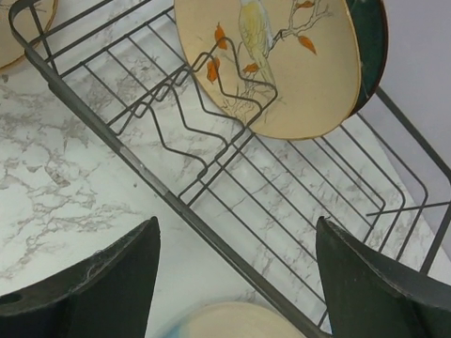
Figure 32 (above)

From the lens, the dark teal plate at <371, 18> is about 11.2 inches away.
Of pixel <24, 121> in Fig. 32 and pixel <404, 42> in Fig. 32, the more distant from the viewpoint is pixel <404, 42> in Fig. 32.
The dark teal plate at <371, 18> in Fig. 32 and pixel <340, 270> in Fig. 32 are 9.5 inches apart.
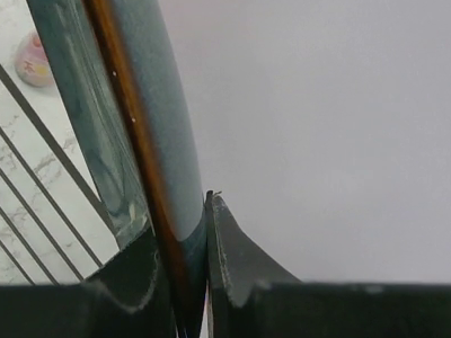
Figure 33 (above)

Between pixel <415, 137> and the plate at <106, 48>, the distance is 9.2 inches.
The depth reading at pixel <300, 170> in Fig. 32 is 18.2 inches.
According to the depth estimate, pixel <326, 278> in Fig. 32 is 5.1 inches from the camera.
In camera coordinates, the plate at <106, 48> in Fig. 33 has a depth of 3.7 inches.
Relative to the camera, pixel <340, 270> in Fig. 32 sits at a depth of 4.4 inches.
